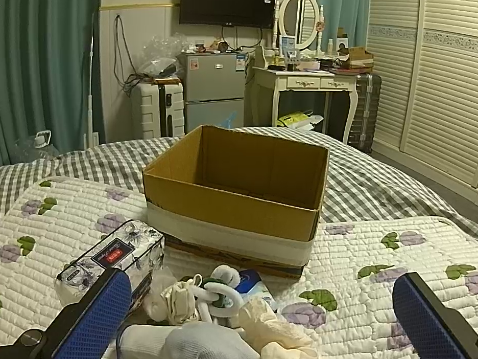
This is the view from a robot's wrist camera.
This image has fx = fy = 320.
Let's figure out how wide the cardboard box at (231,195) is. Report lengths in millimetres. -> I'd estimate 208 mm.
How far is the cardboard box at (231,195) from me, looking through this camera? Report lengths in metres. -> It's roughly 0.341 m from the lens.
